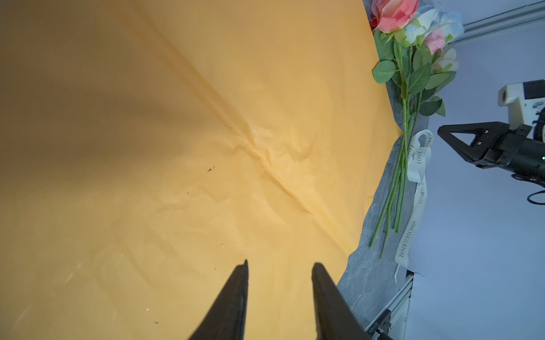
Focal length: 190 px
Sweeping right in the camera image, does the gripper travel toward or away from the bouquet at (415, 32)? toward
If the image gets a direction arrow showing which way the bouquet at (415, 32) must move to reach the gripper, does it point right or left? left
